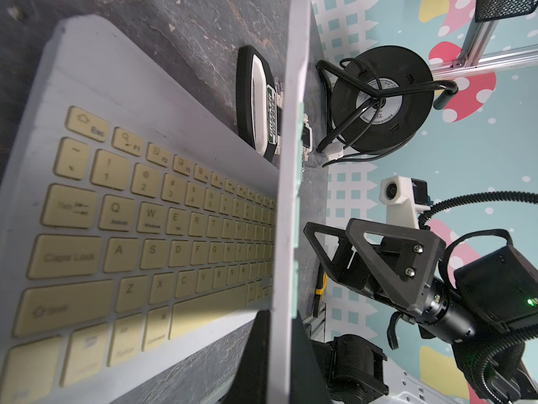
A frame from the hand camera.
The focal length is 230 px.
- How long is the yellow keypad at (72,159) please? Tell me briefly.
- Roughly 1.3 centimeters.
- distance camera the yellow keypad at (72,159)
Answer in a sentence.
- Its depth is about 8.6 centimeters.
